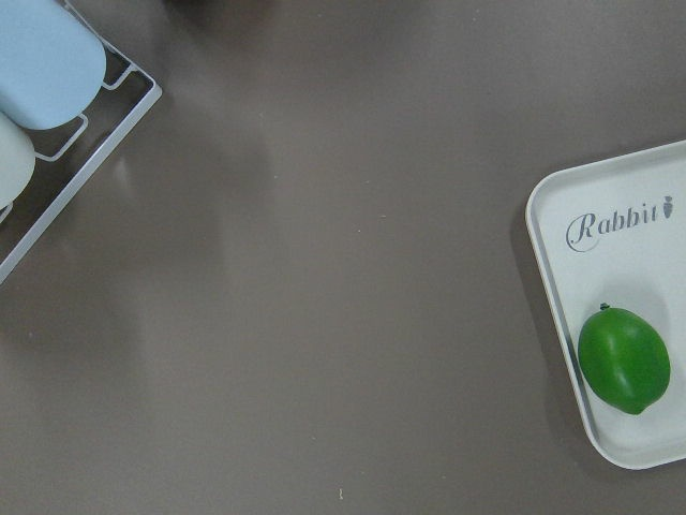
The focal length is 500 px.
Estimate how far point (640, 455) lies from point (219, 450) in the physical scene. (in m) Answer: Best guess: 0.308 metres.
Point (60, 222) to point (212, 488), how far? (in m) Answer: It's about 0.236 metres.
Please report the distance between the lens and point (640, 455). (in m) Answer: That's 0.360 metres.
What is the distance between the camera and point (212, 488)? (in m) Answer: About 0.367 metres.
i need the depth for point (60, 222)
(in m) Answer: The camera is 0.392 metres from point (60, 222).
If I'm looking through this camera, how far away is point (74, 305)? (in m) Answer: Roughly 0.385 metres from the viewpoint.
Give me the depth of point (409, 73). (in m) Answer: That's 0.399 metres.
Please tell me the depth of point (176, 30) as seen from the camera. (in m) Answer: Estimated at 0.408 metres.
